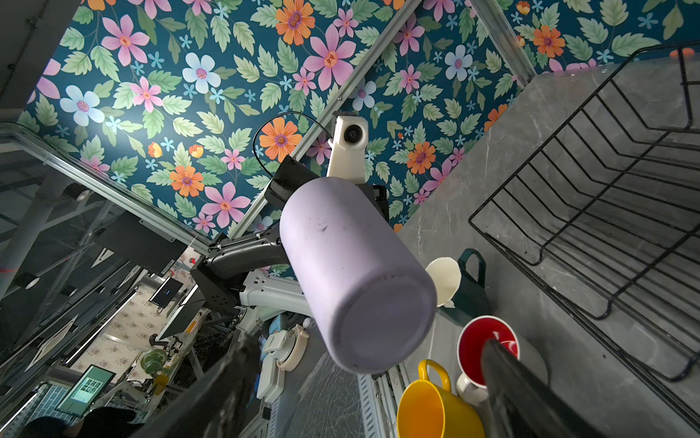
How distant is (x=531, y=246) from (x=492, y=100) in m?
0.536

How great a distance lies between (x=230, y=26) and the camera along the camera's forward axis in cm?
61.7

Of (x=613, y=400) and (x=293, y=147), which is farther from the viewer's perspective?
(x=293, y=147)

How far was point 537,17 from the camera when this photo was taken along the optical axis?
602 mm

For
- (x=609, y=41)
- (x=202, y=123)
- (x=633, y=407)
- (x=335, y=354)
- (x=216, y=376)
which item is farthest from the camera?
(x=202, y=123)

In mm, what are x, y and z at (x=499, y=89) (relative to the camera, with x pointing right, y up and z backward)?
(421, 363, -781)

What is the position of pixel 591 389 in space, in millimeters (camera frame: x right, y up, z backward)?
(263, -196, -286)

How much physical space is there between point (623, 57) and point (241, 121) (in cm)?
91.9

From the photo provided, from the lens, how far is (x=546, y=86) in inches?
25.51

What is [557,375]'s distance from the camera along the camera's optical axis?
1.037 feet

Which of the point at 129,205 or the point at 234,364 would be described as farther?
the point at 129,205

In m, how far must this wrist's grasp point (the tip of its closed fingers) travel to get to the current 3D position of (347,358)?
0.031

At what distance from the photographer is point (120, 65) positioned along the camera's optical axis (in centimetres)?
60.7

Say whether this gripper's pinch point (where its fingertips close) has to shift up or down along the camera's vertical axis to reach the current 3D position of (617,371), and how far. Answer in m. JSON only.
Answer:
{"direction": "down", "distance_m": 0.121}

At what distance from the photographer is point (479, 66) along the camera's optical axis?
0.750 m

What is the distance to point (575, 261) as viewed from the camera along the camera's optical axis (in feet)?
1.216

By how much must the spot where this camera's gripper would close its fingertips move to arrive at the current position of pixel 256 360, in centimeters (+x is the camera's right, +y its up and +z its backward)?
(-4.2, -0.4, -0.1)

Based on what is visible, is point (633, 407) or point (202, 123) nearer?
point (633, 407)

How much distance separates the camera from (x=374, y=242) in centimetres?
13.0

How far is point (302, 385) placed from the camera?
0.711 m

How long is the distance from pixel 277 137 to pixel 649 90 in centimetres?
81.8

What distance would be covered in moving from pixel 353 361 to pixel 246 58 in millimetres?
755

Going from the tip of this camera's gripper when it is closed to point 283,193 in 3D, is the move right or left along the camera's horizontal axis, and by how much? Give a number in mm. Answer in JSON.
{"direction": "left", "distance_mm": 113}

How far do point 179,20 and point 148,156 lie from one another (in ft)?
1.110

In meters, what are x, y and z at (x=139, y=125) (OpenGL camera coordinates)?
(-0.607, 0.214, -0.653)

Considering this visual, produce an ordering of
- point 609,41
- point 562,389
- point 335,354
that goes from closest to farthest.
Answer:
point 335,354 → point 562,389 → point 609,41

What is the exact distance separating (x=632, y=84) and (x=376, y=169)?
0.591 metres
